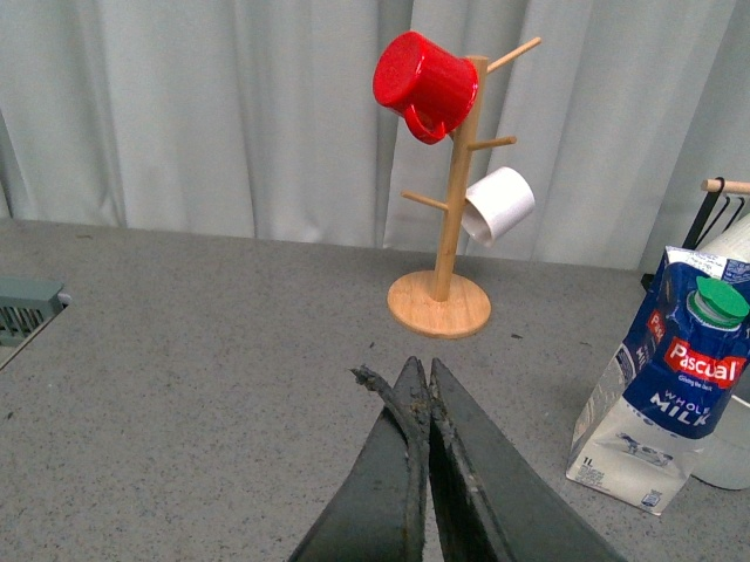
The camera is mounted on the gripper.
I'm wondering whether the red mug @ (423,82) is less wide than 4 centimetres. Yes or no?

no

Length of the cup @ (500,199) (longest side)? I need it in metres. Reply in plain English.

In real life, the cup @ (500,199) is about 0.089 metres long.

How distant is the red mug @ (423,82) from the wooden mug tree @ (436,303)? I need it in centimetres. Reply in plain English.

The straight-line distance between the wooden mug tree @ (436,303) and the red mug @ (423,82) is 27.4 centimetres.

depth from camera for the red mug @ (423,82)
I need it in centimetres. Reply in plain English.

The red mug @ (423,82) appears at a camera distance of 39.5 centimetres.

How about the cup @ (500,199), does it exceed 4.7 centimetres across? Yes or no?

yes

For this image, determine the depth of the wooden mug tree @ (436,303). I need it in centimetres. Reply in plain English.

From the viewpoint of this photo, the wooden mug tree @ (436,303) is 58.5 centimetres away.

